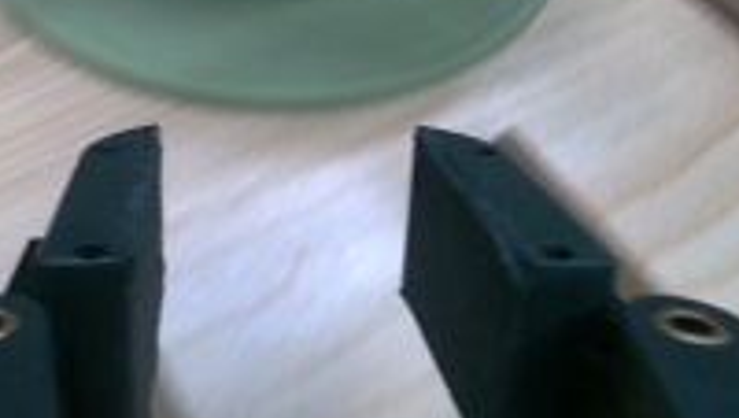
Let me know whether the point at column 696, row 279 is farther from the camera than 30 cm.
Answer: No.
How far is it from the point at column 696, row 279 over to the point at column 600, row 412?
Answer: 9.9 cm.
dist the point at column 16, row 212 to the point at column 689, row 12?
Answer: 16.4 cm.
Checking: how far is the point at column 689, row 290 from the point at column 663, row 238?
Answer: 1.1 cm.
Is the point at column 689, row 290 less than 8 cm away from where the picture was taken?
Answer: No.
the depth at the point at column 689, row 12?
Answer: 20.9 cm.
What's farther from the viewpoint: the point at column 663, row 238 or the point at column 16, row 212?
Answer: The point at column 663, row 238.
